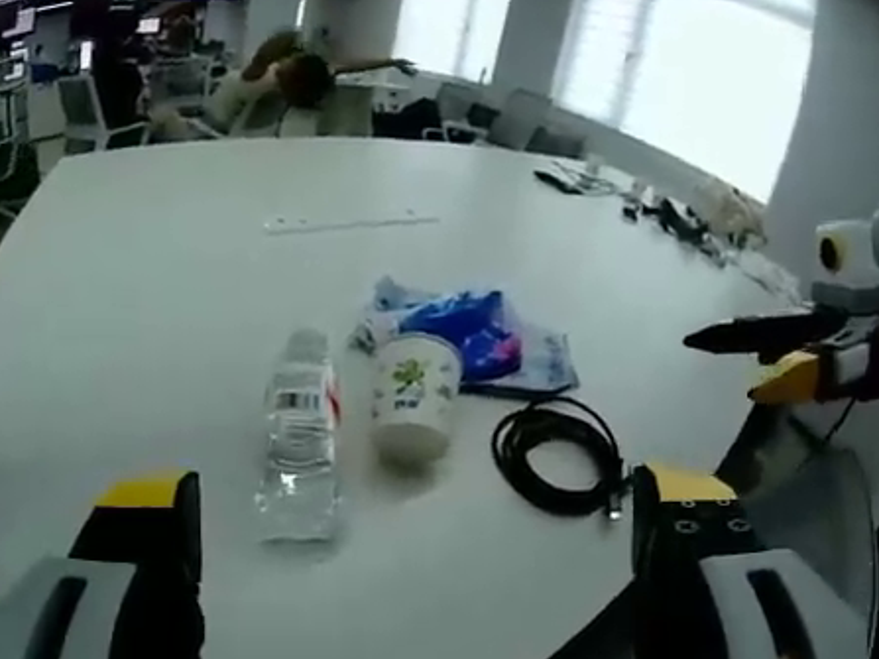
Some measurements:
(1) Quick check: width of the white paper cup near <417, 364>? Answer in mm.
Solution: 54 mm
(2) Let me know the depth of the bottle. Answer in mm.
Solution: 244 mm
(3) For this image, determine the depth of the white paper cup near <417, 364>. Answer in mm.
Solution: 301 mm
